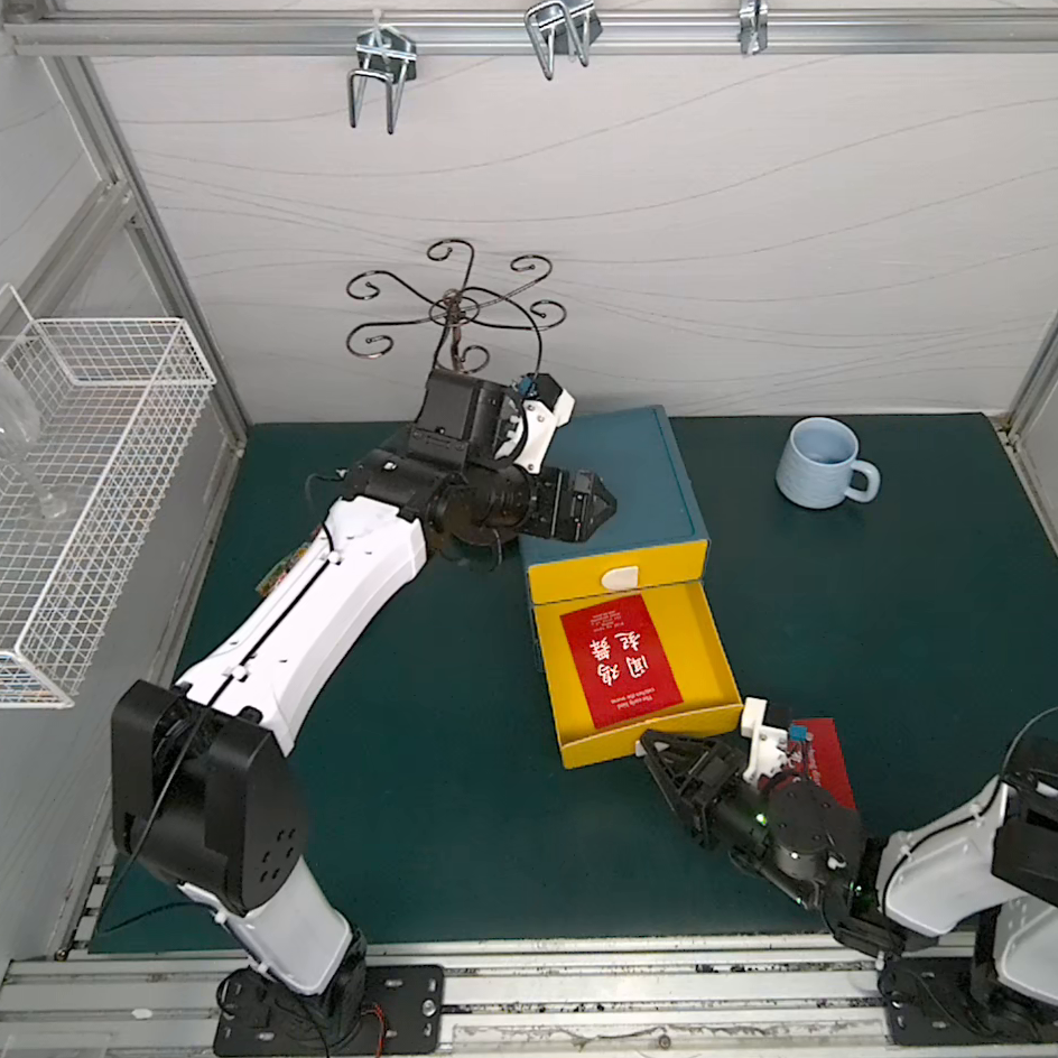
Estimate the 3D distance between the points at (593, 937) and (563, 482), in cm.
44.5
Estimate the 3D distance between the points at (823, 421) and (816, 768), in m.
0.47
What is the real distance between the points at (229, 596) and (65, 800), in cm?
27.7
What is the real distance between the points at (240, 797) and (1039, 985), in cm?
59.4
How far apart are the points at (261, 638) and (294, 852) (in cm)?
13.2
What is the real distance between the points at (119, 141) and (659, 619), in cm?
80.4
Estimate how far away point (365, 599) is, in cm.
54.2
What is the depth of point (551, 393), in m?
0.76
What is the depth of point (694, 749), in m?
0.77
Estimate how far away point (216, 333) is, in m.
1.13
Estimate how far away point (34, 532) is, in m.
0.71
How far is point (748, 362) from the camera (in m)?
1.21
